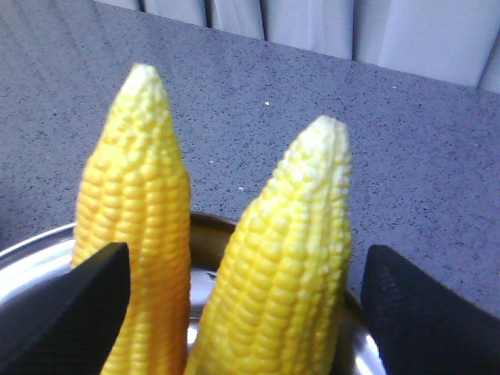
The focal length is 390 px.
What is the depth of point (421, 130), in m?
0.36
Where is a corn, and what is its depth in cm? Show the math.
Location: (134, 187)
Edge pixels: (76, 219), (188, 219)
Span in the image = 188 − 76 = 112 px
True span ≈ 3.9 cm
Distance = focal length × true span ÷ span in the image = 390 × 3.9 ÷ 112 = 13.6 cm
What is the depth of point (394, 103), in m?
0.39
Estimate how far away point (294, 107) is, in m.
0.41
